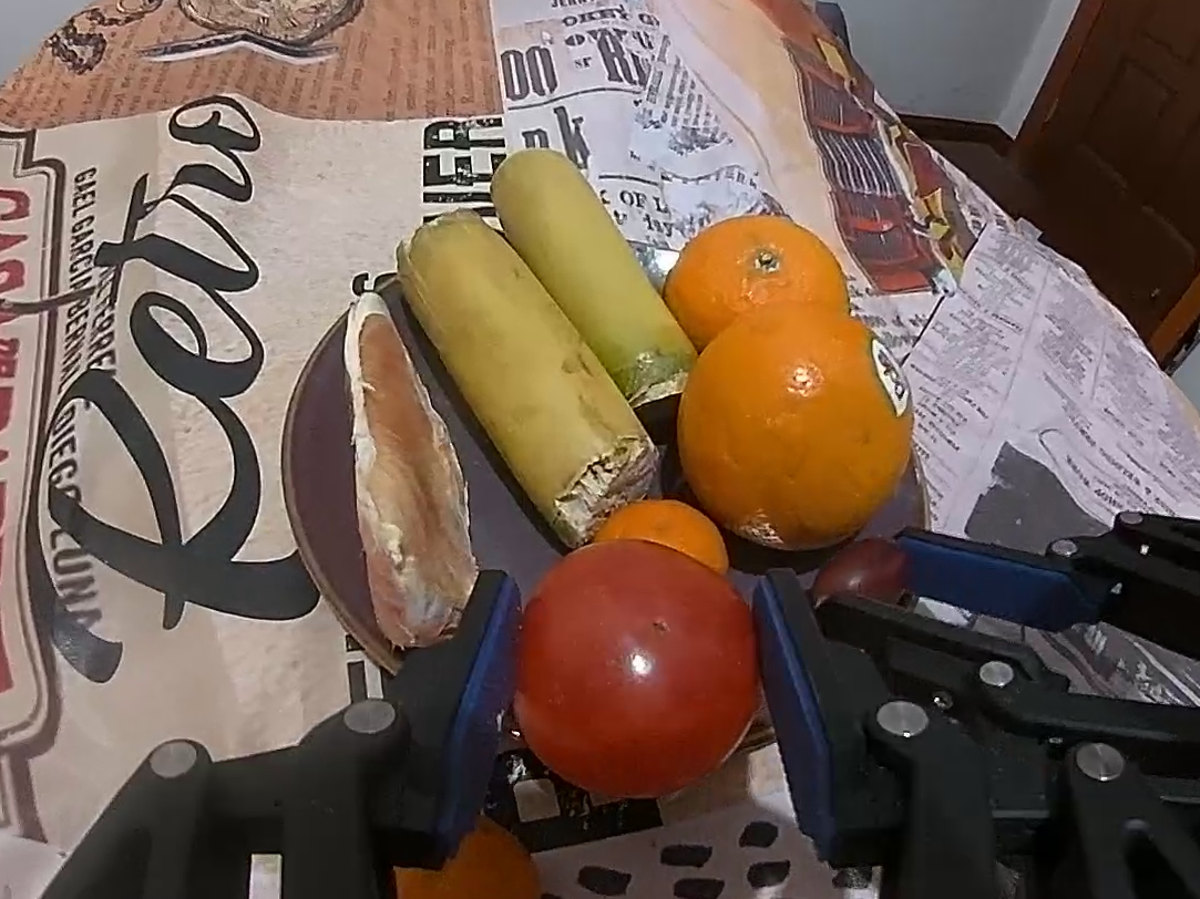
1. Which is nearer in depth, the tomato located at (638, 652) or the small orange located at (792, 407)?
The tomato
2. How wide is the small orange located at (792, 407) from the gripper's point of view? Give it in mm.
Approximately 62 millimetres
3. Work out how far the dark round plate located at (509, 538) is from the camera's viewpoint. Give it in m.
Approximately 0.183 metres
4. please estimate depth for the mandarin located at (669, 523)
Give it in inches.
Approximately 6.5 inches
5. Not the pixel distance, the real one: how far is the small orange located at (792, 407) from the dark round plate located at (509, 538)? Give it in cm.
Approximately 8.4 centimetres
